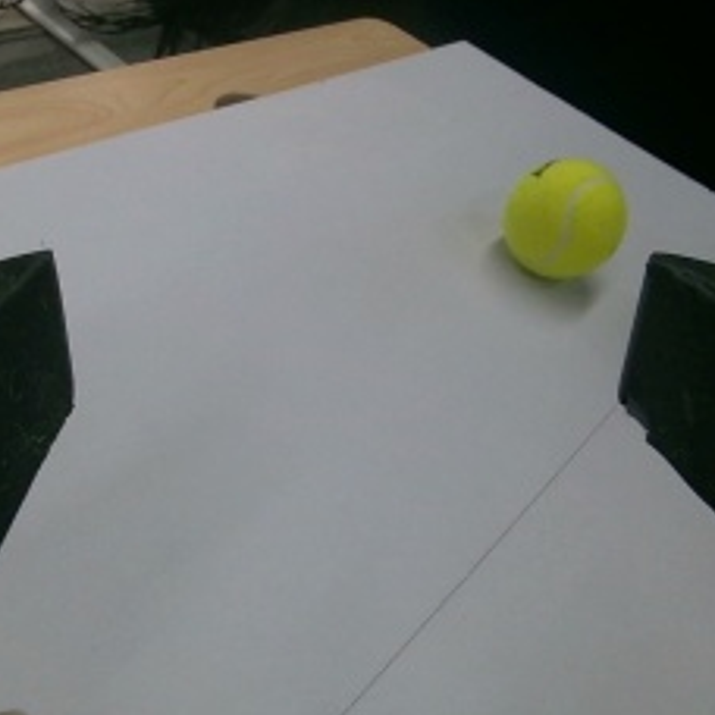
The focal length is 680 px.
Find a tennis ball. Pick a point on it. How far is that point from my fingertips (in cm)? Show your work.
Where the fingertips would meet: at (333, 318), depth ≈ 10.8 cm
Tennis ball: at (569, 217), depth ≈ 35.6 cm
Forward = object depth - fingertip depth = 35.6 - 10.8 = 24.8 cm
Right of the fingertips ≈ 13.4 cm
Down from the fingertips ≈ -6.4 cm
Total distance = √(forward² + right² + down²) = √(24.8² + 13.4² + (-6.4)²) = 28.9 cm
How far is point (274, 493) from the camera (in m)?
0.262
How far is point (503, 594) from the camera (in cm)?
25.5
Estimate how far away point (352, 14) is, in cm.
156.7
